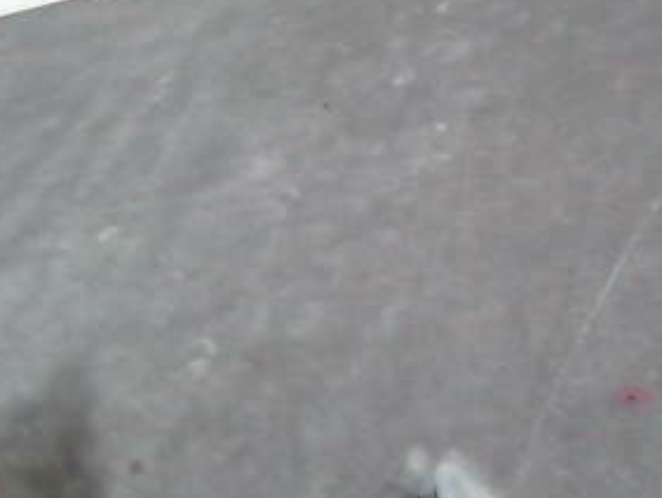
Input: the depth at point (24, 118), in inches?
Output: 25.8 inches
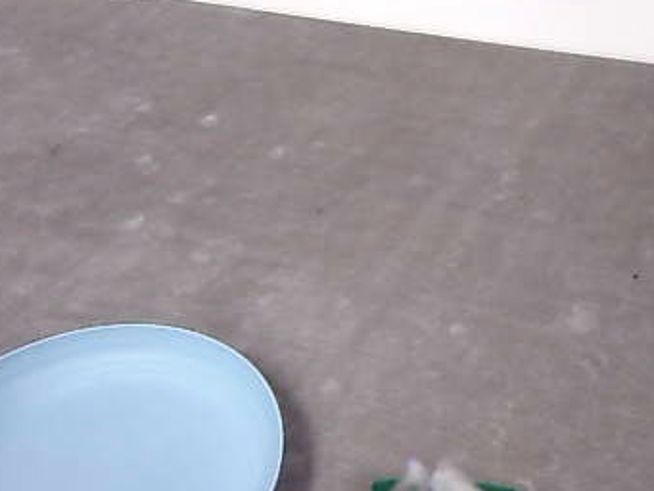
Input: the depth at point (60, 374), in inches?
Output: 20.2 inches
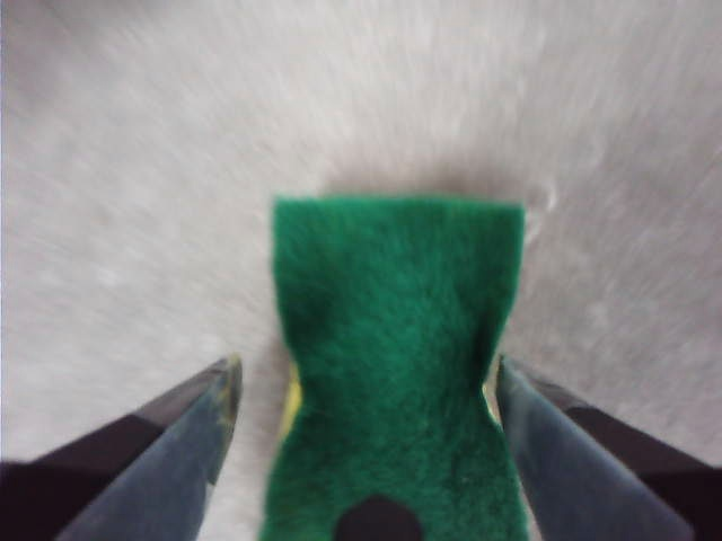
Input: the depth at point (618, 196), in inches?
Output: 6.8 inches
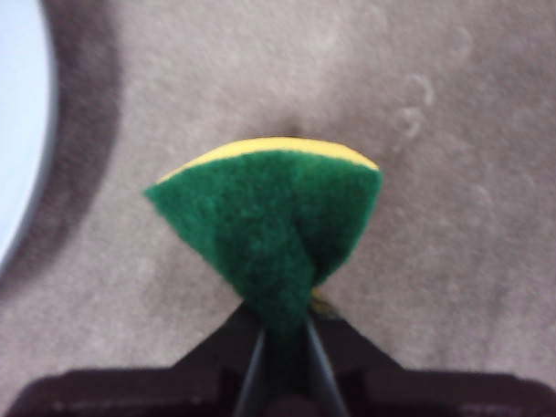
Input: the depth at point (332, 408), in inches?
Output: 2.9 inches
